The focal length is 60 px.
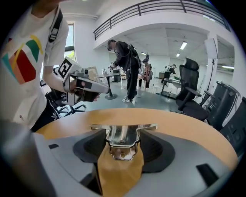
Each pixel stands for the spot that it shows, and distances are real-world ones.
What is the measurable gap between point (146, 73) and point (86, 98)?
8.033ft

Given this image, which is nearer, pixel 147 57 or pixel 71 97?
pixel 71 97

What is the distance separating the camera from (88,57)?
2.43 m

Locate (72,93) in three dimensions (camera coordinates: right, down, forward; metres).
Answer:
(-0.147, -0.017, 0.139)

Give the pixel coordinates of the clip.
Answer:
(122, 139)

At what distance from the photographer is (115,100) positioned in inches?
76.16

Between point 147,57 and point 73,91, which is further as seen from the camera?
point 147,57

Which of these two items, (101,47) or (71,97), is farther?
(101,47)

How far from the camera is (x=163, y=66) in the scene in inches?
162.63

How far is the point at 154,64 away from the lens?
14.711 feet

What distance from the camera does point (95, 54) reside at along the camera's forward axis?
8.551ft

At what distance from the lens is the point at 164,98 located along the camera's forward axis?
5.896ft

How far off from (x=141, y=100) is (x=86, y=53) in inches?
137.78

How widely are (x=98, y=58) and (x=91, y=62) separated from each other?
470 mm

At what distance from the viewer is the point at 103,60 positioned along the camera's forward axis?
3013 mm

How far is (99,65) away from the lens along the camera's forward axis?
2986mm

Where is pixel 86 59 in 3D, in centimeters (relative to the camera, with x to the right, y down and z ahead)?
(-186.3, -209.8, 241.9)

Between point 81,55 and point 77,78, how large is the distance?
354.0cm
